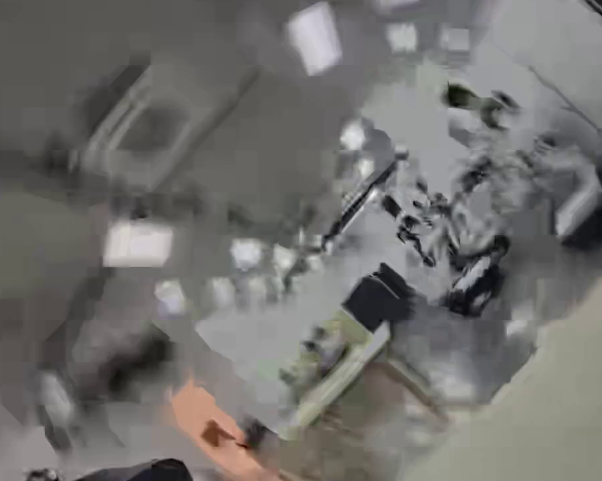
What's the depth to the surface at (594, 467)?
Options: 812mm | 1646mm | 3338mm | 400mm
400mm

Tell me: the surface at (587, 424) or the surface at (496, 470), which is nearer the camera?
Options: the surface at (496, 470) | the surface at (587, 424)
the surface at (587, 424)

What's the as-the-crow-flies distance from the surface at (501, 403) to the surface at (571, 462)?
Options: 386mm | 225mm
386mm

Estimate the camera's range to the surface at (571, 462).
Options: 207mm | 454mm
454mm

